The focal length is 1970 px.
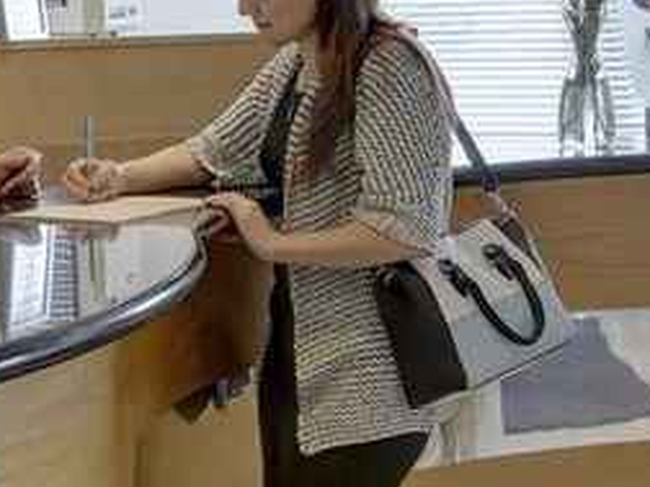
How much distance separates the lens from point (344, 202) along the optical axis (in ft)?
8.00

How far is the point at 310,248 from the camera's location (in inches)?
92.9

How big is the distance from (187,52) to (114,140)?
34 centimetres

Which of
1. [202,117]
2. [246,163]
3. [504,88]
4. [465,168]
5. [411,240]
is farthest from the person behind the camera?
[504,88]

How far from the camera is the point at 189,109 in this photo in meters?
5.77

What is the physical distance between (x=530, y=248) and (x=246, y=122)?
434 millimetres

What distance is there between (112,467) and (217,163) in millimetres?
859

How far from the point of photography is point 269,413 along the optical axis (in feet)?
8.50

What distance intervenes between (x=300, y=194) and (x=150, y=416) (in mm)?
352

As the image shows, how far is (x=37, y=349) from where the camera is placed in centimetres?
168

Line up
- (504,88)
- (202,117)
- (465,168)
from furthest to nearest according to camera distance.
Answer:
1. (504,88)
2. (202,117)
3. (465,168)

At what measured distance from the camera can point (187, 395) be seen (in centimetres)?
256

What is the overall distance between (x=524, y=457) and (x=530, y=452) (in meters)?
0.02

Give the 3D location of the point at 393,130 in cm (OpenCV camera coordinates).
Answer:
(8, -13, 233)

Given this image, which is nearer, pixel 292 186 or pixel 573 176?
pixel 292 186

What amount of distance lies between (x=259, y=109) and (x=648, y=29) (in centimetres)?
157

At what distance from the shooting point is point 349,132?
7.80 ft

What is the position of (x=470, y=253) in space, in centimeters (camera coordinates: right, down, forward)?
(19, 1, 257)

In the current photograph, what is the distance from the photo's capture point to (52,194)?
115 inches

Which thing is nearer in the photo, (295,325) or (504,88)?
(295,325)

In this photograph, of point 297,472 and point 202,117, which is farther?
point 202,117

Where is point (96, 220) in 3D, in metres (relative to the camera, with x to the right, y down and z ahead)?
(-0.30, -0.03, 2.55)

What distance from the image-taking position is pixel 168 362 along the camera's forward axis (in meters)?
2.41
